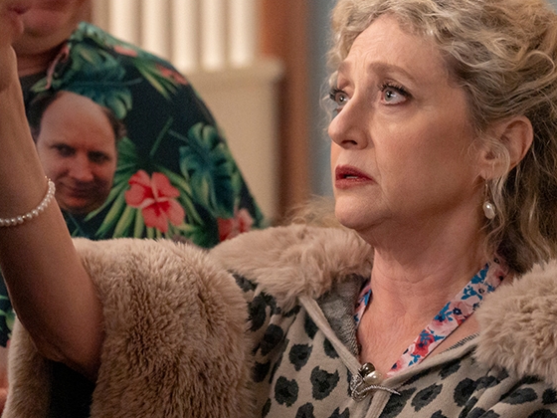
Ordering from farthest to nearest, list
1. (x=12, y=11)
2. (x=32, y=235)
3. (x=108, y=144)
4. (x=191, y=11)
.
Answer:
(x=191, y=11), (x=108, y=144), (x=32, y=235), (x=12, y=11)

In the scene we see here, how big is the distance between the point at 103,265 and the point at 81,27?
511 mm

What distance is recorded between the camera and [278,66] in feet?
12.8

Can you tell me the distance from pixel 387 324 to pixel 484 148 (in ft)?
0.82

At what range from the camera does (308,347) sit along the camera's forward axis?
1.59 metres

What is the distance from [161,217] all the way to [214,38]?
172 centimetres

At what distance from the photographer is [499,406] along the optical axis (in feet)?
4.51

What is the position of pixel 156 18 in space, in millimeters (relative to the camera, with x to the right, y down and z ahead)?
(-316, -495, 3245)

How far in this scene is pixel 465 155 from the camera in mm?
1558

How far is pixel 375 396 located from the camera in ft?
4.89

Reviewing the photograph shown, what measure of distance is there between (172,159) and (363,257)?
1.21ft

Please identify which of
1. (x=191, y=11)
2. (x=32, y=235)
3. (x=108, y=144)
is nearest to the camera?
(x=32, y=235)

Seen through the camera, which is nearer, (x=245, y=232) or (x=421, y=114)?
(x=421, y=114)

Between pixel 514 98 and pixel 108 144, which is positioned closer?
pixel 514 98

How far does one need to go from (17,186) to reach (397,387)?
1.63ft

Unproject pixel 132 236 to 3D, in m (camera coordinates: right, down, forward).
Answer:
(-0.21, 0.04, 1.82)

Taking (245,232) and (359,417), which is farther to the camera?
(245,232)

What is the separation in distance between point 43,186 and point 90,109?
44 cm

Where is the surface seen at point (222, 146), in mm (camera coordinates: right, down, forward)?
(-89, -98, 1983)

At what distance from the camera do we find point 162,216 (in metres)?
1.86

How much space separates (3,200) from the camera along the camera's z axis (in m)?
1.37

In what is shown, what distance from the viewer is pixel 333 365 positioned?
5.09 feet

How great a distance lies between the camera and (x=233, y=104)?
370 centimetres
